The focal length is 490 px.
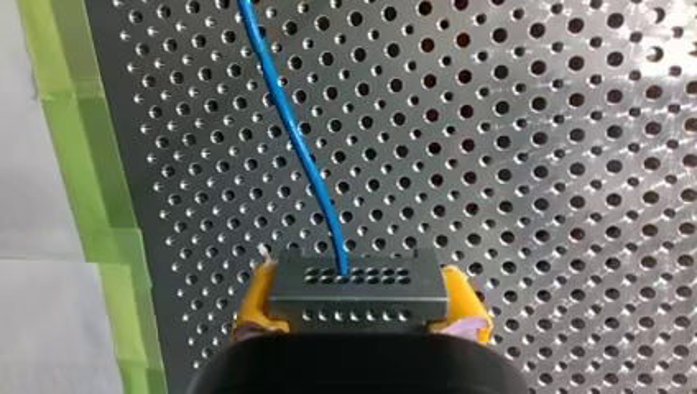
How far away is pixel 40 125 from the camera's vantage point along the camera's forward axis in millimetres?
347

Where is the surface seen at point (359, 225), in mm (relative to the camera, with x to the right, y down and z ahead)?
(6, 10, 325)

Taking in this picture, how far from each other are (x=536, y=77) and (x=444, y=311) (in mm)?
213

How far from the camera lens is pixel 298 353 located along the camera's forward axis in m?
0.083

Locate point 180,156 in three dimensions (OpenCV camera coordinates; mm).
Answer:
(-116, -37, 338)

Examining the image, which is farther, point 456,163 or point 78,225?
point 78,225

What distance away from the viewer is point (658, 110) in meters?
0.275

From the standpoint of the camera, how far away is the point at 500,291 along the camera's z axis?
319mm

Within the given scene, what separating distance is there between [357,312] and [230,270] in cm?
25.3

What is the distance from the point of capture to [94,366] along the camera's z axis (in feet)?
1.320

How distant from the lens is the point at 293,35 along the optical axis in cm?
30.0

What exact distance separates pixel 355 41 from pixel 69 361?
0.344 meters

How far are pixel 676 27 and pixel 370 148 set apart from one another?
17.7 cm

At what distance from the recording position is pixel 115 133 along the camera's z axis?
1.112 ft

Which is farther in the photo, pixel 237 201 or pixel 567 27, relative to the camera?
pixel 237 201

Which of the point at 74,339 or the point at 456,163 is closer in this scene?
the point at 456,163

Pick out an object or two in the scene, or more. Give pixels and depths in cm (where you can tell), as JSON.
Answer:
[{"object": "black connector", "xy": [357, 284], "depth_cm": 11.8}, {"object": "blue cable", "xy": [295, 137]}]

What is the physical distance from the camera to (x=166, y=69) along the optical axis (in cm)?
32.0
